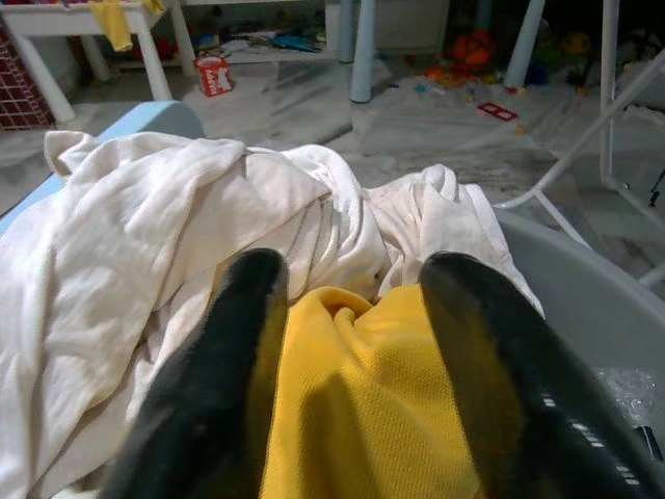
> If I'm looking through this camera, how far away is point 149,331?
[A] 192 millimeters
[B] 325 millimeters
[A]
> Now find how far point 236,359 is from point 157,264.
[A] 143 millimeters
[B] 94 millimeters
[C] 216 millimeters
[A]
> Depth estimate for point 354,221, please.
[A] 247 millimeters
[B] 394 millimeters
[A]
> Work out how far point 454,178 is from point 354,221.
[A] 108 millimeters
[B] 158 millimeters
[A]
